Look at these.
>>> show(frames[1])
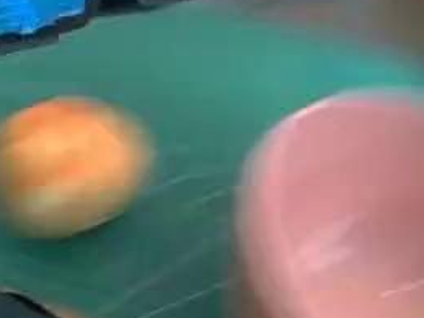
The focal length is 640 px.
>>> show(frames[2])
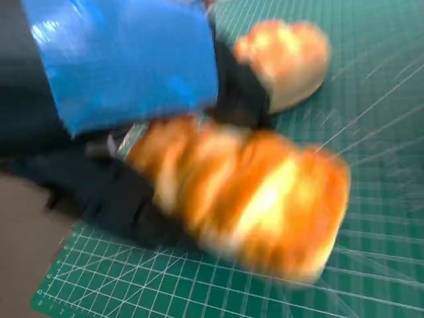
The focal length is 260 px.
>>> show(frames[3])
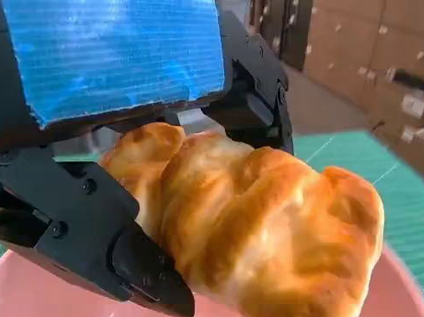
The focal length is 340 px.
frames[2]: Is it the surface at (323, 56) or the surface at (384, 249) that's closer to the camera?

surface at (384, 249)

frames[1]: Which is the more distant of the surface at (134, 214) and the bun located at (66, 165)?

surface at (134, 214)

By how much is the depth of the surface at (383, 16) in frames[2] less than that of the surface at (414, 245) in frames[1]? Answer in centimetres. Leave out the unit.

12.6

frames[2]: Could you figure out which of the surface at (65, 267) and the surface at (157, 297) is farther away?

surface at (65, 267)

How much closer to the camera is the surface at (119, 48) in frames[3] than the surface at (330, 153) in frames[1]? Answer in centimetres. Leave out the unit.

25.3

